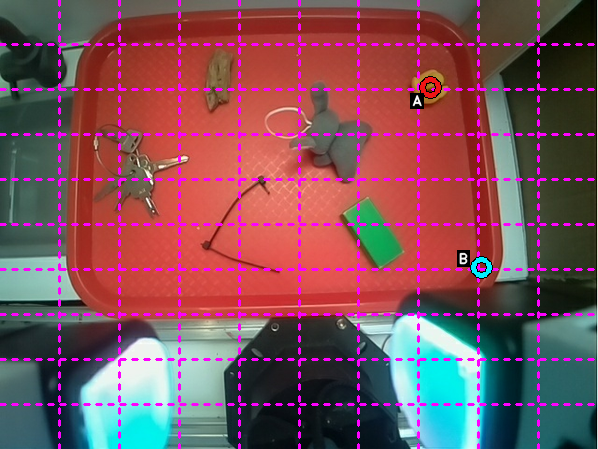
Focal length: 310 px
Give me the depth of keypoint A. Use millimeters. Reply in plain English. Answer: The depth at keypoint A is 300 mm.
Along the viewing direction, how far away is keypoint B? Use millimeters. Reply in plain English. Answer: Along the camera's viewing axis, keypoint B is 293 mm out.
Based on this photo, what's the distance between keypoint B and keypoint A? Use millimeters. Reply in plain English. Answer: The distance separating keypoint B and keypoint A is roughly 185 mm.
